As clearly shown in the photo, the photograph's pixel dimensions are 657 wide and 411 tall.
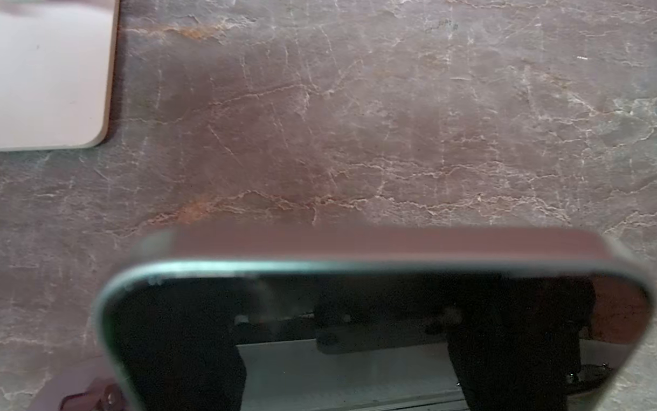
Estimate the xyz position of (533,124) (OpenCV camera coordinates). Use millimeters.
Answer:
(117, -42, 199)

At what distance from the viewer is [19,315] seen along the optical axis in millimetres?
183

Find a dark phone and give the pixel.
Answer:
(375, 375)

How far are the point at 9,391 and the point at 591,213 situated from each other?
294 mm

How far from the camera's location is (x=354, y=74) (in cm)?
21.4

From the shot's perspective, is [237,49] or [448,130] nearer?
[448,130]

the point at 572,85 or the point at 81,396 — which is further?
the point at 572,85

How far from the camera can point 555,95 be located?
0.203 meters

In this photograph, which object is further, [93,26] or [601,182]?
[93,26]

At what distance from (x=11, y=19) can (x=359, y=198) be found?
0.673 feet

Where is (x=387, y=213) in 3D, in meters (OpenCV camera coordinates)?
(0.032, 0.005, 0.188)

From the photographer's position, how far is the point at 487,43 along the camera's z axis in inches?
8.48

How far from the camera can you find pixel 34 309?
18.4 cm

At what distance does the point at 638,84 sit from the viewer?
203 mm

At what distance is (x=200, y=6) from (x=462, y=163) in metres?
0.173

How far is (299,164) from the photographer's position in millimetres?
199

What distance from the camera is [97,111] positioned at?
0.673 feet

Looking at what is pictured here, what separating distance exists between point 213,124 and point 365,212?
93 millimetres
